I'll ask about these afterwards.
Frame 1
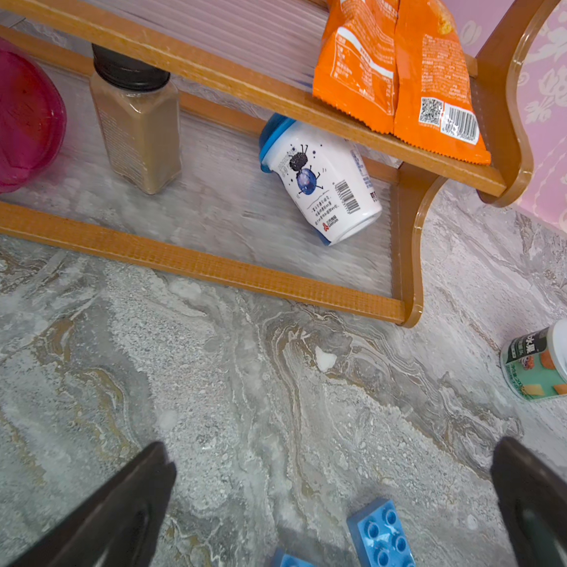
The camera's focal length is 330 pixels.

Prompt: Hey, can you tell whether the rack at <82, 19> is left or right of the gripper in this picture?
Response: left

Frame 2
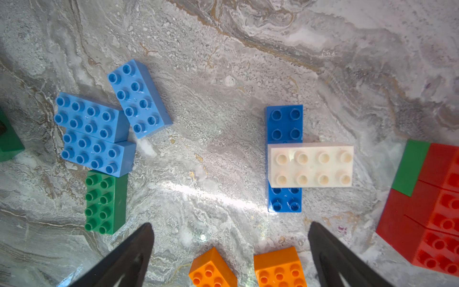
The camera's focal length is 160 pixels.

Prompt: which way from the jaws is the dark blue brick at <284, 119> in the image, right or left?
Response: right

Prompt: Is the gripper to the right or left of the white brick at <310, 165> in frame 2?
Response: left

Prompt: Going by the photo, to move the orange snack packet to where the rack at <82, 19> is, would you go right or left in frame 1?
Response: left

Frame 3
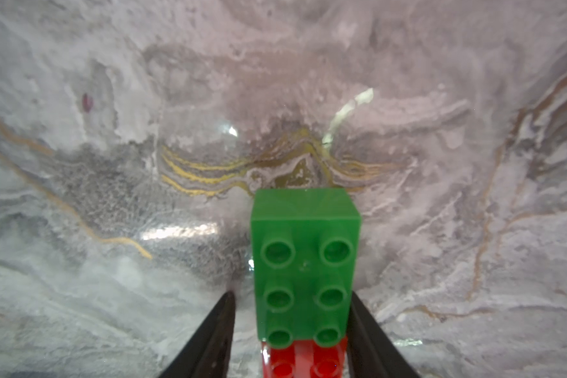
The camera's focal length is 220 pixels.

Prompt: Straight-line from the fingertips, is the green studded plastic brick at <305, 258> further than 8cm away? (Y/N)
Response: N

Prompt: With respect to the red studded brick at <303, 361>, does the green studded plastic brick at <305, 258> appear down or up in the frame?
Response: up

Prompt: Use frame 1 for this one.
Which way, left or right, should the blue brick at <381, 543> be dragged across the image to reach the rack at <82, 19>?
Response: left

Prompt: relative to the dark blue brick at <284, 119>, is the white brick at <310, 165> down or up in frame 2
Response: down

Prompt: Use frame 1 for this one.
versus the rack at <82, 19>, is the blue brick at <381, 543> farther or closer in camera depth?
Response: farther

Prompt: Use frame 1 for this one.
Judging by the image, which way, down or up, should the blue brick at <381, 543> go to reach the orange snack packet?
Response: up

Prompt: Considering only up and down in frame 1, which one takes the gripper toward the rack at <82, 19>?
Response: up

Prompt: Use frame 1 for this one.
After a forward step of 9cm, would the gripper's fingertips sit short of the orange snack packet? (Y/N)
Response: Y

